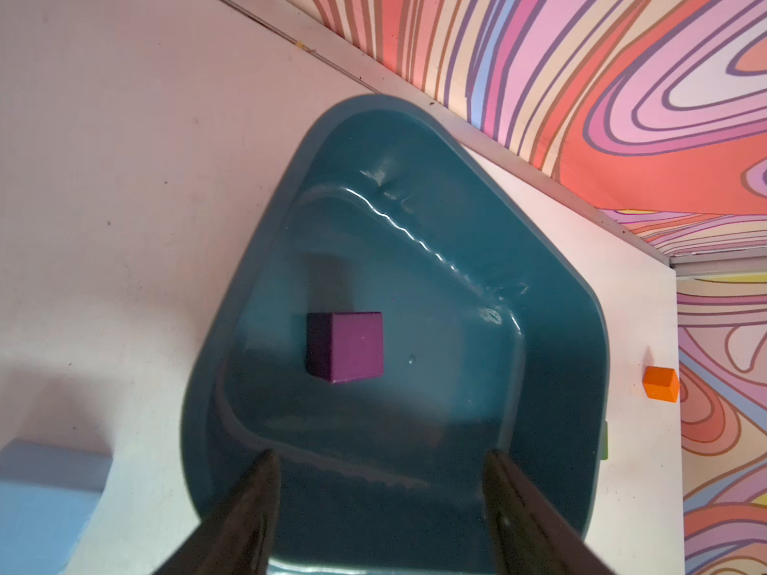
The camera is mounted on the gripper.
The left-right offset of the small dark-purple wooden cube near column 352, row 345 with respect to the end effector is 1.3 centimetres left.
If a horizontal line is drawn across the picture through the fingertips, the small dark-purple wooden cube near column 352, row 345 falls above it.
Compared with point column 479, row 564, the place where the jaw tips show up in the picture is higher.
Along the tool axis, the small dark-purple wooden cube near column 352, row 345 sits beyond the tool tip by 6.2 centimetres.
